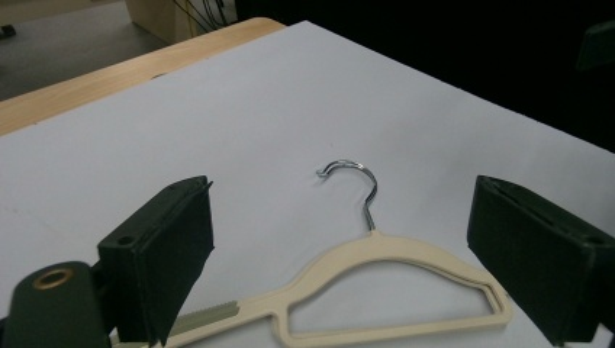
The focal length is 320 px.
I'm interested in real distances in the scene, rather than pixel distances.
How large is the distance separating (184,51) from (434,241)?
418 millimetres

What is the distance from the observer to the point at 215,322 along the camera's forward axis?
19.2 centimetres

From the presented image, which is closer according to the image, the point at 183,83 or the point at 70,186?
the point at 70,186

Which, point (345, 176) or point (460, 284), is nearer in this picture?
point (460, 284)

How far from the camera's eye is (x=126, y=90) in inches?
13.72

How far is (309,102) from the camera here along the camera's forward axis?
1.196ft

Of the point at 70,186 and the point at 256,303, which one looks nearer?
the point at 256,303

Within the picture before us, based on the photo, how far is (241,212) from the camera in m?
0.254

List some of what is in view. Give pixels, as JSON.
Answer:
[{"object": "hanger", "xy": [392, 251]}]

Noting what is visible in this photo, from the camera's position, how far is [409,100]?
383 millimetres

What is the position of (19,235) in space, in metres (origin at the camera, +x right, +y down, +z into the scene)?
(-0.206, 0.044, 0.223)

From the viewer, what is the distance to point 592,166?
32.3 cm

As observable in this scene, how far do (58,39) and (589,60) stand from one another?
2.074 meters

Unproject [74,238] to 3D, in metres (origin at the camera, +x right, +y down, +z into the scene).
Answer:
(-0.169, 0.047, 0.226)

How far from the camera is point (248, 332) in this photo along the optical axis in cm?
19.3

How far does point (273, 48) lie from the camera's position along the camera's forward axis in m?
0.444

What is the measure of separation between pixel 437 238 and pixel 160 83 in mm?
335

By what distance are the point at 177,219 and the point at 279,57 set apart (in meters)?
0.394
